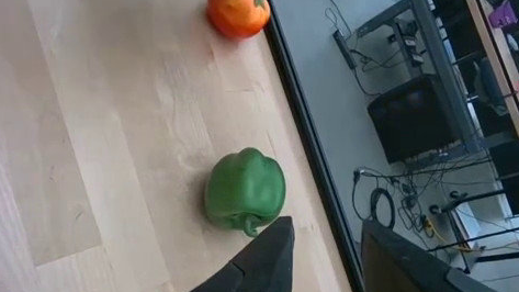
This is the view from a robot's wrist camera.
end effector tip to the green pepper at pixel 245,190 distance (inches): 9.3
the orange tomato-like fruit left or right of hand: left
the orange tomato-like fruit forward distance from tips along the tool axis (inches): 15.0
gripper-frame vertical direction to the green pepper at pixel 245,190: down
